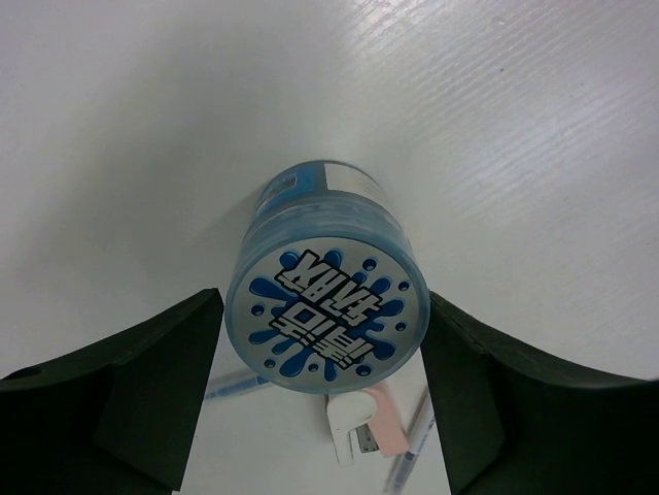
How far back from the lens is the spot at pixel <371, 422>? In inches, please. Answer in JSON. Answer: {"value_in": 8.4}
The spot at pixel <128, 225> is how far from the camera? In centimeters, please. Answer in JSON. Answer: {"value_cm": 18.2}
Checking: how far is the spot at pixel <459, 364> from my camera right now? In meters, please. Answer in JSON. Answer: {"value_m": 0.099}
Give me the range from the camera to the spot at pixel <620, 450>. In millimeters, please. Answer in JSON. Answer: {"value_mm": 49}
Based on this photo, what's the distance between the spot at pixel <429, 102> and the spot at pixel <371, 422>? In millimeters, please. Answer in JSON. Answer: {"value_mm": 160}
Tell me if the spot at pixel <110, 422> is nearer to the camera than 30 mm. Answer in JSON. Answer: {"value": false}
